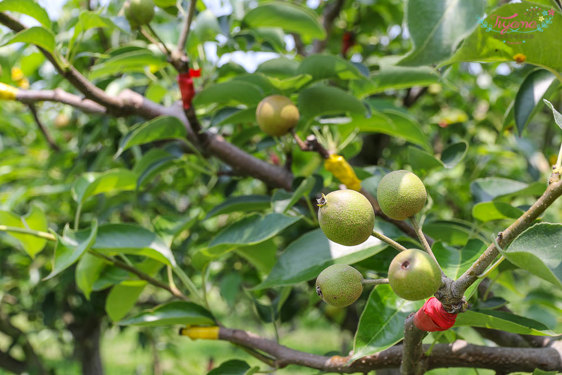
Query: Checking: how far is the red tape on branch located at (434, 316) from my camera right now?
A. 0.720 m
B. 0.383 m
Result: B. 0.383 m
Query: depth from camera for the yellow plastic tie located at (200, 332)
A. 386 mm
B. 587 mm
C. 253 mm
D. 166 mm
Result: B. 587 mm
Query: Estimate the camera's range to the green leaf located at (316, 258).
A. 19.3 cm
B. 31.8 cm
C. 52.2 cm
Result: C. 52.2 cm
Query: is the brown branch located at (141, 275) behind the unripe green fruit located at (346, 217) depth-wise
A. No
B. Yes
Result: B. Yes
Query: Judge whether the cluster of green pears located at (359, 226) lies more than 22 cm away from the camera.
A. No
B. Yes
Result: B. Yes
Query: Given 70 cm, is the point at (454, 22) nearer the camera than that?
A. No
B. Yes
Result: B. Yes
